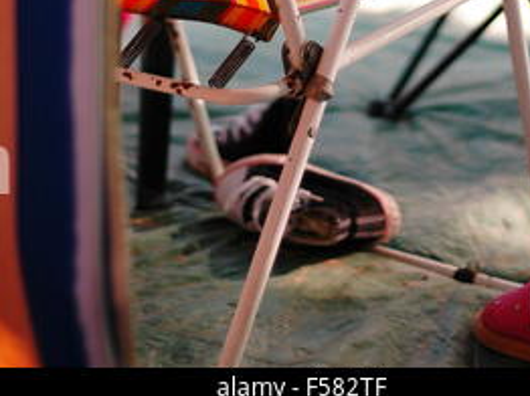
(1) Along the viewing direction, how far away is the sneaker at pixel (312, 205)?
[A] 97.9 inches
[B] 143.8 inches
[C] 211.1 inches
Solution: [A] 97.9 inches
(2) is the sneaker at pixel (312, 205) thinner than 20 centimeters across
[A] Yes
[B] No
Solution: [A] Yes
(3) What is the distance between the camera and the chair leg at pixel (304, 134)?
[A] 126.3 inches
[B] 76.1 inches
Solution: [B] 76.1 inches
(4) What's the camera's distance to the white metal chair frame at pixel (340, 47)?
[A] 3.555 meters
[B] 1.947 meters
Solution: [B] 1.947 meters
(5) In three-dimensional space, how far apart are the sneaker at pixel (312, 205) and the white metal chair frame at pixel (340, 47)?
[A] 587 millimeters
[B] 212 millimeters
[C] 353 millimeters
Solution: [A] 587 millimeters
